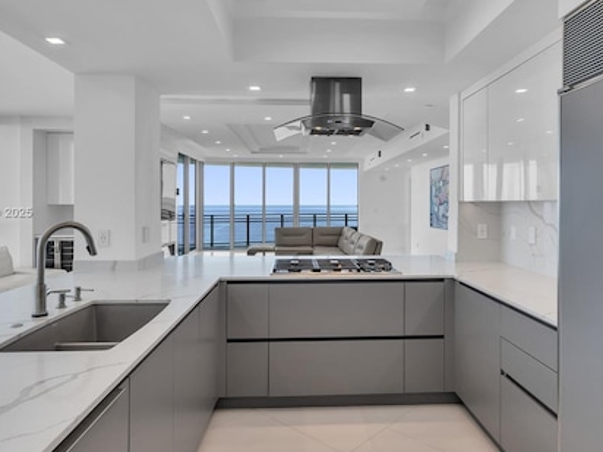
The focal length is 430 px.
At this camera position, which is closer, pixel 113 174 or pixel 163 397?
pixel 163 397

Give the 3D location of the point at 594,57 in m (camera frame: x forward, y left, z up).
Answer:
(1.38, -0.97, 0.56)

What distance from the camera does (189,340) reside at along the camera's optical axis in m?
2.00

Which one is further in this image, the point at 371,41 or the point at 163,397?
the point at 371,41

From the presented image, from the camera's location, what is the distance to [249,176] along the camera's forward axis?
36.5ft

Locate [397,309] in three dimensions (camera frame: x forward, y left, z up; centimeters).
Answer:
(277, -62, -53)

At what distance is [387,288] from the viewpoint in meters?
2.78

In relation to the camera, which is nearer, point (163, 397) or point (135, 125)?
point (163, 397)

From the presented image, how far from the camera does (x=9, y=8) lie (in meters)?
2.03

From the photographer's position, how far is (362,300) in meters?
2.77

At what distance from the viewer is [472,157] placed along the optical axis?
3.17 meters

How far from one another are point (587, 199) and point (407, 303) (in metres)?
1.52

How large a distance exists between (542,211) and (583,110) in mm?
1537

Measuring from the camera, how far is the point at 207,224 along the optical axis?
11076 millimetres

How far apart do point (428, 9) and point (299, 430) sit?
2641 millimetres

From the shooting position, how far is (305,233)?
343 inches

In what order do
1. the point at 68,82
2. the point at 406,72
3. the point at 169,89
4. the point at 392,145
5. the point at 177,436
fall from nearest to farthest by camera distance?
the point at 177,436
the point at 406,72
the point at 169,89
the point at 68,82
the point at 392,145

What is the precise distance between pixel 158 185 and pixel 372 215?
869 centimetres

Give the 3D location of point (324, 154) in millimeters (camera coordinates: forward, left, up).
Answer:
(9686, -524, 1634)

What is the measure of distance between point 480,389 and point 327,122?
1.92 meters

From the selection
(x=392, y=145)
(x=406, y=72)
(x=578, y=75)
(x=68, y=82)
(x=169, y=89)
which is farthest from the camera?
(x=392, y=145)

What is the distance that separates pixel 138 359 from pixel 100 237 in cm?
198

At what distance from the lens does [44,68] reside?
4184 millimetres
